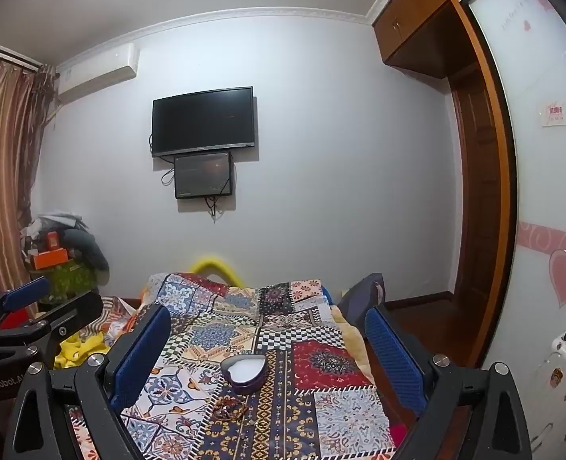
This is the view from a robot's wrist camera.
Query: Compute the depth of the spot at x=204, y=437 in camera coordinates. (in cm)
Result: 27.5cm
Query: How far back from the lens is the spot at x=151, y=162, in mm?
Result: 1564mm
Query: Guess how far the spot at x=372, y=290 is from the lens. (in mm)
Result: 1542mm
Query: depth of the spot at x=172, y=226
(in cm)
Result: 163.8cm
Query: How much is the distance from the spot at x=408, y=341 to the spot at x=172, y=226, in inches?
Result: 69.5in
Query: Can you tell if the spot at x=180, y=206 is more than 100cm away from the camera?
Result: Yes
